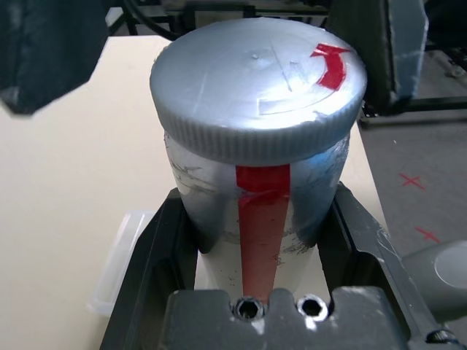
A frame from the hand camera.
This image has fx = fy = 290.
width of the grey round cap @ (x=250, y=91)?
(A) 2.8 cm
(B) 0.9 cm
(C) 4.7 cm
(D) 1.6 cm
C
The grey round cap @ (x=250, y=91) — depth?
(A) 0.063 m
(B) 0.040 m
A
